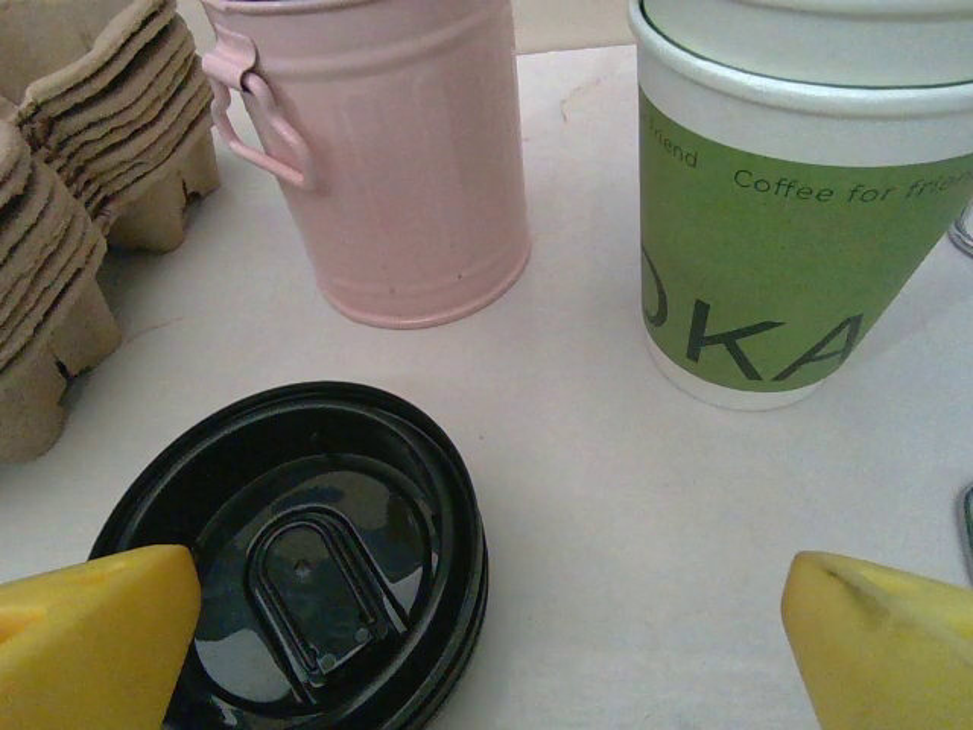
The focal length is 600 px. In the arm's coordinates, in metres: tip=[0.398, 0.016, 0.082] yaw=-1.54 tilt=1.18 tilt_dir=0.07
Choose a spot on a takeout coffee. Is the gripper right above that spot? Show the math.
Takeout coffee: pixel (791, 244)
Spot straight below the gripper: (520, 684)
Gap right in the image: about 0.066 m
Gap up in the image: about 0.069 m
Image right, in the arm's axes = (cos(yaw), sin(yaw)) = (cos(-1.54), sin(-1.54)) = (0.031, -1.000)
Image up, in the arm's axes = (-sin(yaw), cos(yaw)) = (1.000, 0.031)
Move = gap right * image right + gap up * image up = 0.066 * (0.031, -1.000) + 0.069 * (1.000, 0.031) = (0.071, -0.064) m
Target = tip + move = (0.398, 0.016) + (0.071, -0.064) = (0.469, -0.048) m
Distance to move = sqrt(0.071^2 + (-0.064)^2) = 0.096 m
Lined up (within 0.02 m)? 0.096 >= 0.02, so no
